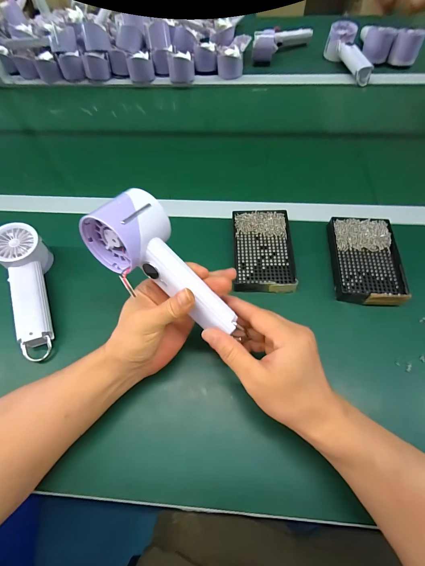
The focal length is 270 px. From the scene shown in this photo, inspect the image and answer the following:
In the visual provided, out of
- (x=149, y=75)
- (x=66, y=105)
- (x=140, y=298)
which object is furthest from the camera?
(x=66, y=105)

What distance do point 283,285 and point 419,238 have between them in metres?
0.229

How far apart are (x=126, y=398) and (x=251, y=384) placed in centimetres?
16.7

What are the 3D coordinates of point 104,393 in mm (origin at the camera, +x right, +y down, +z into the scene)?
(-113, 116, 286)

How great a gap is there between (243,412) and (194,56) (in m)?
0.808

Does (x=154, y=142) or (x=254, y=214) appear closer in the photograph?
(x=254, y=214)

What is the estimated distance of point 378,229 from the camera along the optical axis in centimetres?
41.8

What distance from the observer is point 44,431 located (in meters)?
0.263

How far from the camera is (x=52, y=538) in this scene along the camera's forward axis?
0.823m

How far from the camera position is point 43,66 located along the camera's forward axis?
69.6 cm

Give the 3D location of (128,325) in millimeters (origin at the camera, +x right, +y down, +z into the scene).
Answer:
(-85, 43, 276)

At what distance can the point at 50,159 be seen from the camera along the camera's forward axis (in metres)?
0.955

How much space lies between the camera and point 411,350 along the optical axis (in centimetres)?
35.3

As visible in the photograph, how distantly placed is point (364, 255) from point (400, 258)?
1.84 inches

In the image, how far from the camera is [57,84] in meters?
0.722

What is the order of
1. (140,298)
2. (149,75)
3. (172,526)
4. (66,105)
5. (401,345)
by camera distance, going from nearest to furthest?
(140,298), (401,345), (172,526), (149,75), (66,105)

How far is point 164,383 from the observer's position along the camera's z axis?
1.115ft

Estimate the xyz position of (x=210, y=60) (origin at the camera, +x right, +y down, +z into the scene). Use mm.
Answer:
(-5, -561, 686)

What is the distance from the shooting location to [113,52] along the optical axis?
69.0 cm

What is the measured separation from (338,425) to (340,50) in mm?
863

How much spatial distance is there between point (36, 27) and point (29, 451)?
100.8 cm

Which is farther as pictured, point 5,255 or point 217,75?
point 217,75

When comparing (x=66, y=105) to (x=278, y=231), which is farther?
(x=66, y=105)
